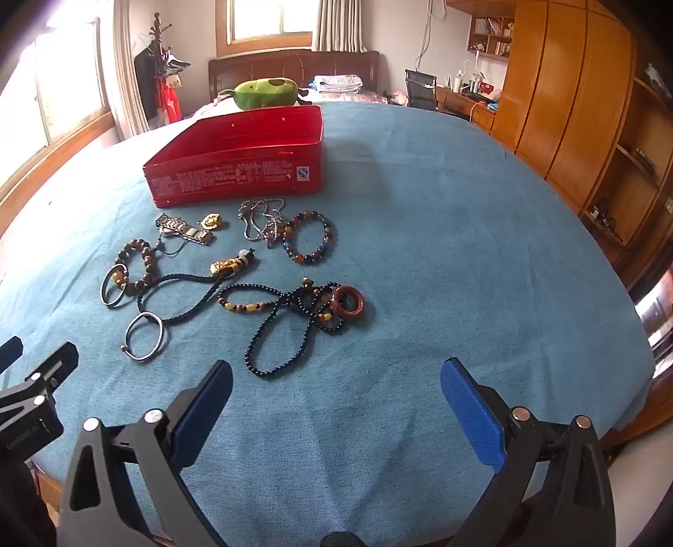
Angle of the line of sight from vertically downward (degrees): 40
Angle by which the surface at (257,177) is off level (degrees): 88
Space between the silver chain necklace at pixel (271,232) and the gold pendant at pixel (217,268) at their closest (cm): 2
